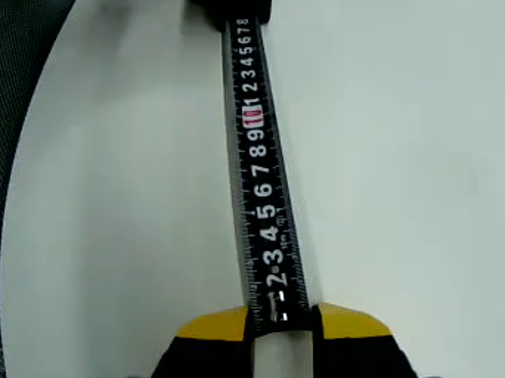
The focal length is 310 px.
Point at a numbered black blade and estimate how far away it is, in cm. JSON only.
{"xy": [269, 248], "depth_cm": 12.0}
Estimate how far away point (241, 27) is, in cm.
18.7
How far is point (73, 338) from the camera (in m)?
0.12
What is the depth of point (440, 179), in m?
0.15
